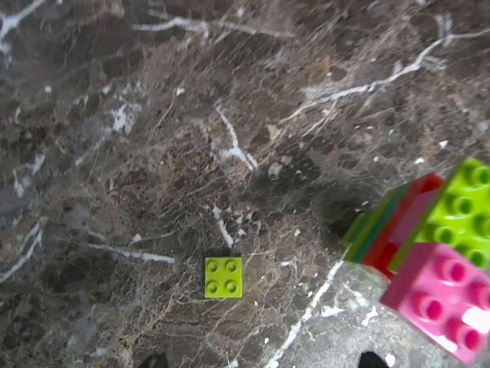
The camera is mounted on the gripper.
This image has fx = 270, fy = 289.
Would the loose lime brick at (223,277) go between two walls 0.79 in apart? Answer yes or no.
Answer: no
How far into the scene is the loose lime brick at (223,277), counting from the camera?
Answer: around 22.8 cm
